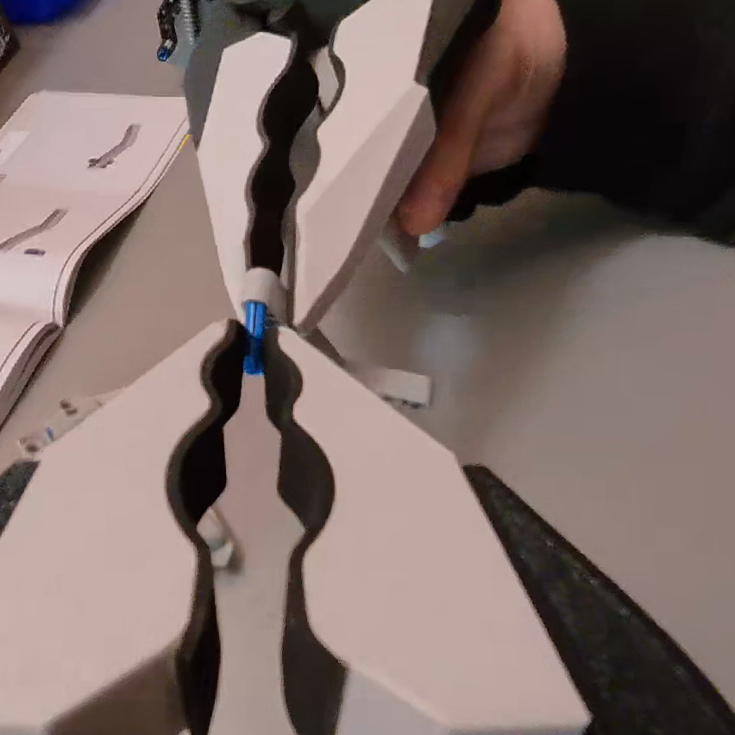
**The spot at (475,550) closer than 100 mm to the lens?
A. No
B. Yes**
B

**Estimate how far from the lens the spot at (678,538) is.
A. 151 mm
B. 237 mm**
B

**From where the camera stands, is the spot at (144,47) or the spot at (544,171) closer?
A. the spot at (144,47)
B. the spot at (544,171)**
B

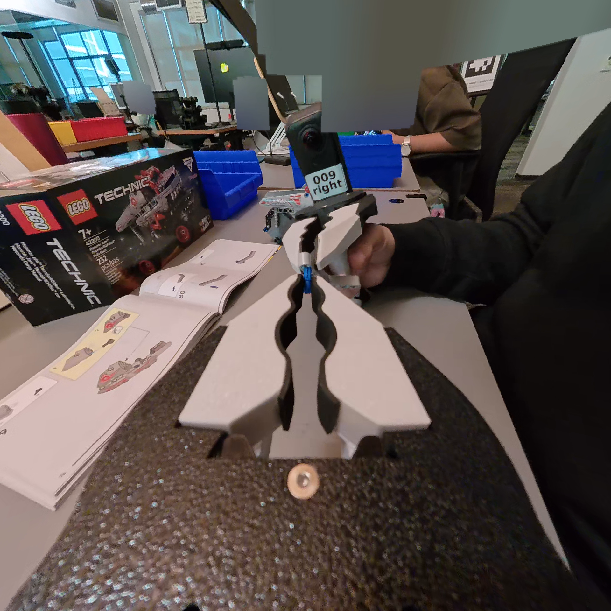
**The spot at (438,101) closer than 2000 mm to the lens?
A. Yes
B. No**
A

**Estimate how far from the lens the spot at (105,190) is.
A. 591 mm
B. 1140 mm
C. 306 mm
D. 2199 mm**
C

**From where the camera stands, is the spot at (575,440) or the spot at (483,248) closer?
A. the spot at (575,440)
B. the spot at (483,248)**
A

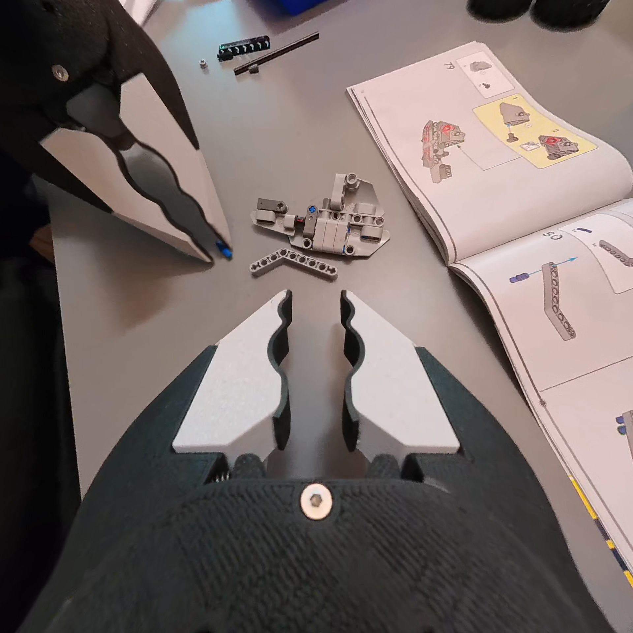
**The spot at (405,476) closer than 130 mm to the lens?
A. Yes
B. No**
A

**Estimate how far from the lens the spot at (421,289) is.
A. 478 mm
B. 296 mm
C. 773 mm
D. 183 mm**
D

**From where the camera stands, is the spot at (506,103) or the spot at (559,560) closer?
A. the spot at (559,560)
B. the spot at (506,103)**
A

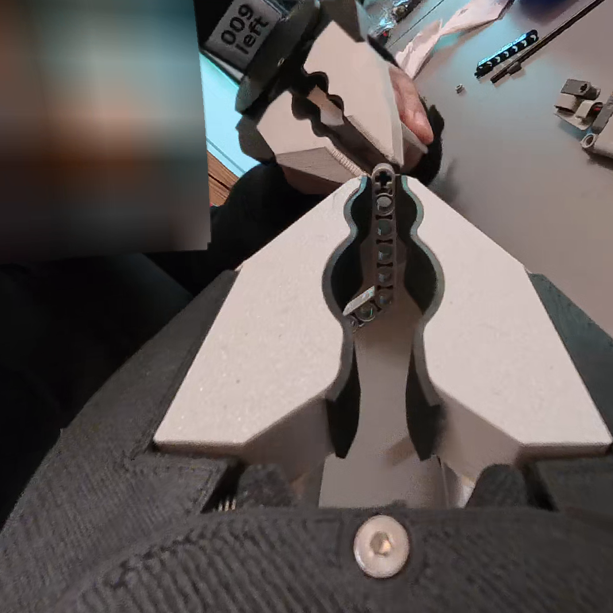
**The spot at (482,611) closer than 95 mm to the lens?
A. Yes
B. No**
A

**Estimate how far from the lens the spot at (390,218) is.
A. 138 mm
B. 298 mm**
A

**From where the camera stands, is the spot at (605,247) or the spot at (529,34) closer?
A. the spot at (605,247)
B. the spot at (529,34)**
A

